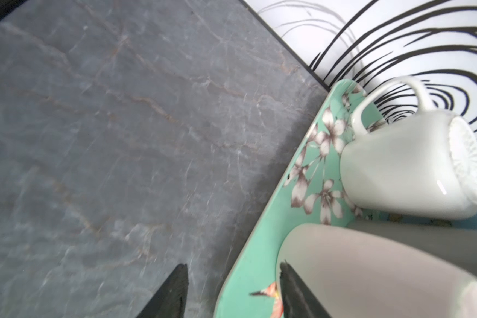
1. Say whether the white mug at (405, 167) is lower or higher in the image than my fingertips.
Higher
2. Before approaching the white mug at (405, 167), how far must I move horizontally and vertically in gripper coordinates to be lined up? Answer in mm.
Right 136 mm and up 21 mm
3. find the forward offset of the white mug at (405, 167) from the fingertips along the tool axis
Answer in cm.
Around 6.7 cm
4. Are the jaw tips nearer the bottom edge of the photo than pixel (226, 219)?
Yes
